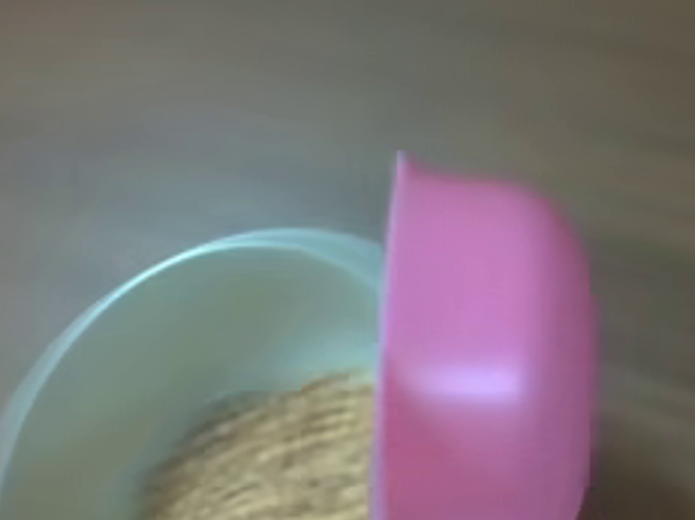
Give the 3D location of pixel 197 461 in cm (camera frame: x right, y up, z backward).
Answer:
(-5.4, -7.4, -35.9)

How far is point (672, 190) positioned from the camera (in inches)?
15.19

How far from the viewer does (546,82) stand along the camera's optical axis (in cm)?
43.4

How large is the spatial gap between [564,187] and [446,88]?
8.3cm

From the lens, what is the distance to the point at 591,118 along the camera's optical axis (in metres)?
0.416

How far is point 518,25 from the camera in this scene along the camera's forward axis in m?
0.455

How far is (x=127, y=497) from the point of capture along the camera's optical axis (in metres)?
0.354

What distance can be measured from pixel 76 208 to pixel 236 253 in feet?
0.700

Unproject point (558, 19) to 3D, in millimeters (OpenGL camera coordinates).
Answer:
(98, 112, -448)

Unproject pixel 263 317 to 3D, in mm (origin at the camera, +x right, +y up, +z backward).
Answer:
(-29, -20, -348)

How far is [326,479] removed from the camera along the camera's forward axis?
1.109ft

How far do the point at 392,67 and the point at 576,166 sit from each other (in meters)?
0.113

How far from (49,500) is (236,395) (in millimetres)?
75

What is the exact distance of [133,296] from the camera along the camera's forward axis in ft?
1.102

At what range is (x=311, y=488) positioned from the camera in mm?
338

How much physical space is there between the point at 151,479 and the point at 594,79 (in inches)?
9.80

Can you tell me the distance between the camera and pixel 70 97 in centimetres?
55.6
